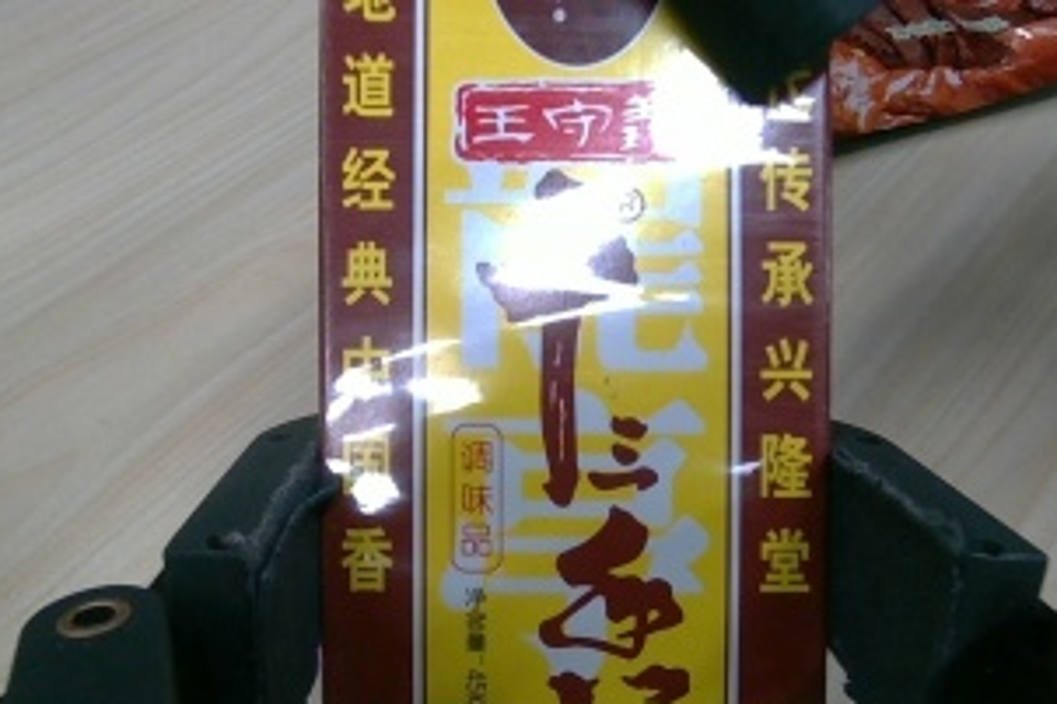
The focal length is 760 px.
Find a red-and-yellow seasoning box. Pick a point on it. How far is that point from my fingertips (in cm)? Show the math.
Where the fingertips would meet: at (561, 471), depth ≈ 11.4 cm
Red-and-yellow seasoning box: at (575, 257), depth ≈ 8.4 cm
Ahead = object depth - fingertip depth = 8.4 - 11.4 = -3.0 cm
Right of the fingertips ≈ -0.1 cm
Down from the fingertips ≈ -2.5 cm
Total distance = sqrt(ahead^2 + right^2 + down^2) = sqrt((-3.0)^2 + (-0.1)^2 + (-2.5)^2) = 3.9 cm
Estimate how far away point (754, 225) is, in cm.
8.2
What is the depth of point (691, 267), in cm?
8.3
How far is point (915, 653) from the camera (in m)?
0.07
